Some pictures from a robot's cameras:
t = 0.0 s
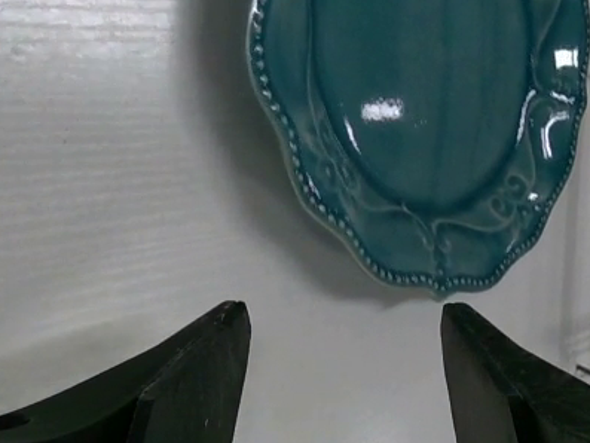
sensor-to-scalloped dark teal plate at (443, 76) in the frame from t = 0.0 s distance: 9.5 in
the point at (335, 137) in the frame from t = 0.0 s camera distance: 8.1 in
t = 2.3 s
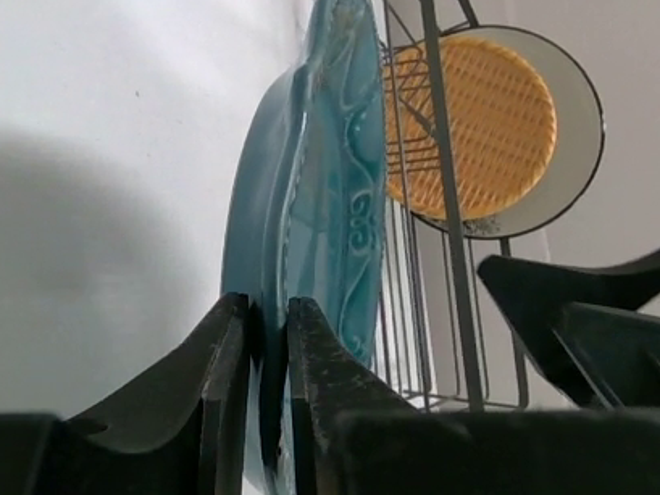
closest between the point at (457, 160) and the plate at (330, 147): The plate at (330, 147)
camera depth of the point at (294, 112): 6.1 in
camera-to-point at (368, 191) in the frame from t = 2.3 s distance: 8.5 in
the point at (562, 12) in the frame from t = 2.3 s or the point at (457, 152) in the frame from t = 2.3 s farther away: The point at (562, 12) in the frame from t = 2.3 s
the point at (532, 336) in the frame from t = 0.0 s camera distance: 12.3 in
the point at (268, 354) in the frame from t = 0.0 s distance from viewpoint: 8.1 in
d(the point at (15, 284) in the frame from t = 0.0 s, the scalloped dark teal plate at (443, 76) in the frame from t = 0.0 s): 6.9 in
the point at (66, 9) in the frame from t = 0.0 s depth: 6.3 in
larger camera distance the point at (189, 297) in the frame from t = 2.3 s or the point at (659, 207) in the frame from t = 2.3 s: The point at (659, 207) in the frame from t = 2.3 s
